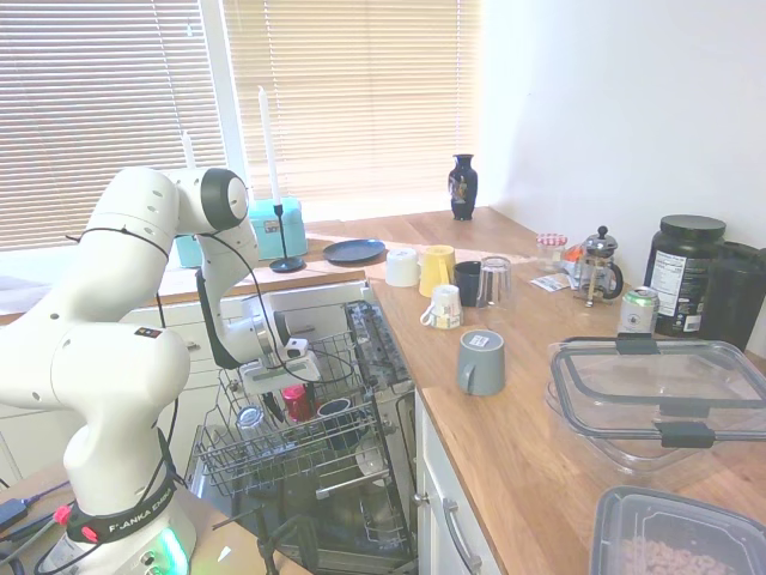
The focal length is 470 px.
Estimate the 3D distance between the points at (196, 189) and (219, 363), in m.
0.44
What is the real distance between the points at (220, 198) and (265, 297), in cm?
42.6
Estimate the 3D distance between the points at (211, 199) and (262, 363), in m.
0.54
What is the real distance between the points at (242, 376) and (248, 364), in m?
0.03
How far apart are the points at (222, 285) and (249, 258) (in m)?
0.08
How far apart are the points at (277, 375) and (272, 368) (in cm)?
3.0
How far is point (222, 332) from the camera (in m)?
1.02
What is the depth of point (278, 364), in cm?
117.6
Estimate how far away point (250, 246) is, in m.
0.92
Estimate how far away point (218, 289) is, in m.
0.95
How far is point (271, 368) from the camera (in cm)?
117.6
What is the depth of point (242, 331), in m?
1.04
